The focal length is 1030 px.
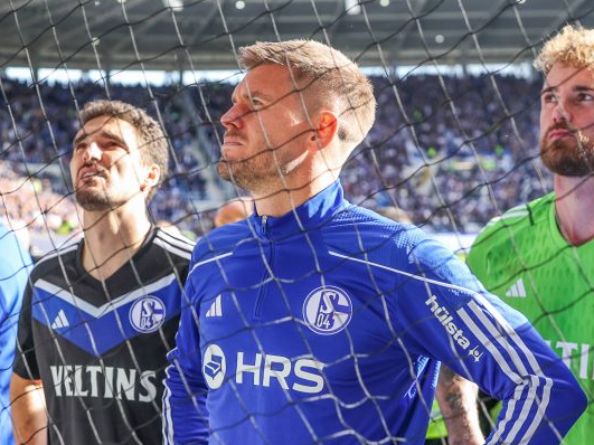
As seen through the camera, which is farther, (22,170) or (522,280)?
(22,170)

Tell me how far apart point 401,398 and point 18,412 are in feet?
4.56

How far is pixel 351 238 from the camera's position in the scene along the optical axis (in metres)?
1.87

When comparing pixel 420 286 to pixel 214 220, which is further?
pixel 214 220

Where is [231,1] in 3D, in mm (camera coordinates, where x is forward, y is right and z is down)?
(16248, -1005, -3383)

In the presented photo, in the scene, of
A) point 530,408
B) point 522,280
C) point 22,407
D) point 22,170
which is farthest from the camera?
point 22,170

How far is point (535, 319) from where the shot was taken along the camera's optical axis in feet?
7.57

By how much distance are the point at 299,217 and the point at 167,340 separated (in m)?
0.73

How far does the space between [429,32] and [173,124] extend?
14.9 feet

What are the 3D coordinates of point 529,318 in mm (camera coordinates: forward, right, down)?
(2316, 529, 217)

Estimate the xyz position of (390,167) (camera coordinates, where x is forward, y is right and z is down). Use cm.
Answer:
(1815, 165, -96)

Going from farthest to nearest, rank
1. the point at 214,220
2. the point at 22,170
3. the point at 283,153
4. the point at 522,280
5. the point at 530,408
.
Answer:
the point at 22,170 > the point at 214,220 > the point at 522,280 > the point at 283,153 > the point at 530,408

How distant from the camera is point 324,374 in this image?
70.6 inches

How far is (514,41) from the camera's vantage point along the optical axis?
58.9 feet

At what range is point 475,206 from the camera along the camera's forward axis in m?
18.2

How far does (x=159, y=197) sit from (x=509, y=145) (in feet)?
26.2

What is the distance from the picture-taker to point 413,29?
18.3 metres

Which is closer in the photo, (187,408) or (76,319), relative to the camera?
(187,408)

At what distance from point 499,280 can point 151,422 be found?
35.3 inches

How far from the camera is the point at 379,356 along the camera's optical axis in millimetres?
1799

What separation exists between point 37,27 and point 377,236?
1674 cm

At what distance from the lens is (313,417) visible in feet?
5.87

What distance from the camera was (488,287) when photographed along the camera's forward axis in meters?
2.46
